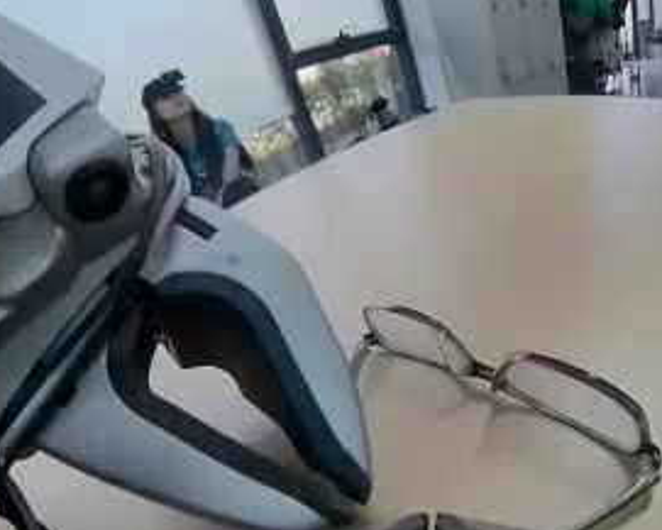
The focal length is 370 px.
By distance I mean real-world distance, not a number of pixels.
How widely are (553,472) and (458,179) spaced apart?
0.327 meters

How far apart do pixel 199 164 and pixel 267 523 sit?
174.2cm

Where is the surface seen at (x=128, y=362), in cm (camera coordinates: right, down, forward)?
(-6.1, 2.6, 10.7)

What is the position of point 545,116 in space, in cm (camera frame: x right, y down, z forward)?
(31.1, -24.3, 49.8)

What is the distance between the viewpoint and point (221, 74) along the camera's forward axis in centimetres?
201.1

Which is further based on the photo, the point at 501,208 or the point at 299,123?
the point at 299,123

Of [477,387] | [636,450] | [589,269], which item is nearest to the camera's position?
[636,450]

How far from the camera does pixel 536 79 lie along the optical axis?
83.88 inches

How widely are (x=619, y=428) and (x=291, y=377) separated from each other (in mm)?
123

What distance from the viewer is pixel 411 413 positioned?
6.29 inches

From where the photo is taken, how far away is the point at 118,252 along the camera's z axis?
0.382 feet

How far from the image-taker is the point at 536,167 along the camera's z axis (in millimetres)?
343

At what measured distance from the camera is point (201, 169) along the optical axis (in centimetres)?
167.1

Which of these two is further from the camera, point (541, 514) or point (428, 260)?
point (428, 260)

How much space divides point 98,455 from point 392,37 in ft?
9.260

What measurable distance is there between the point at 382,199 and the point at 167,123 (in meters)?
1.490

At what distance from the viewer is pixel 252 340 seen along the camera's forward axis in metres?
0.126

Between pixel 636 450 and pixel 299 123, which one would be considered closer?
pixel 636 450

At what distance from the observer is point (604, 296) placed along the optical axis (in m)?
0.164

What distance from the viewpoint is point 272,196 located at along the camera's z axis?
58.0cm

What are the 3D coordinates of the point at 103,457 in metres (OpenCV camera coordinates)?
(-0.065, 0.049, 0.091)

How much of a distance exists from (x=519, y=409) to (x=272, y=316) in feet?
0.354

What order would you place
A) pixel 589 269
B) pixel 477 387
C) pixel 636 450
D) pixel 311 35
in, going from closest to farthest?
pixel 636 450 → pixel 477 387 → pixel 589 269 → pixel 311 35
